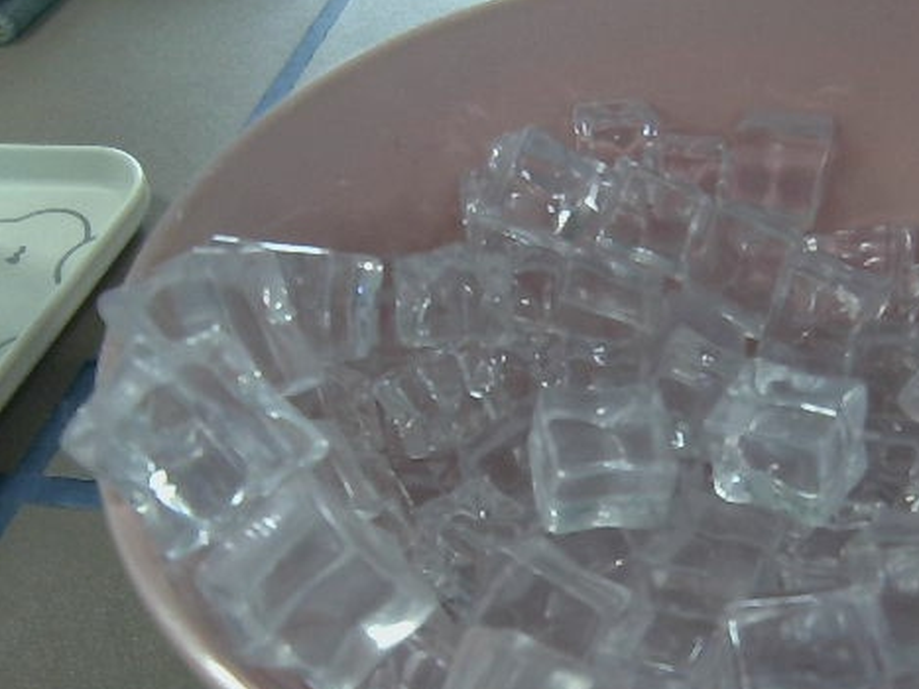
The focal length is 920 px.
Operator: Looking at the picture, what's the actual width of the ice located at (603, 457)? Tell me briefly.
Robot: Maybe 2.7 centimetres.
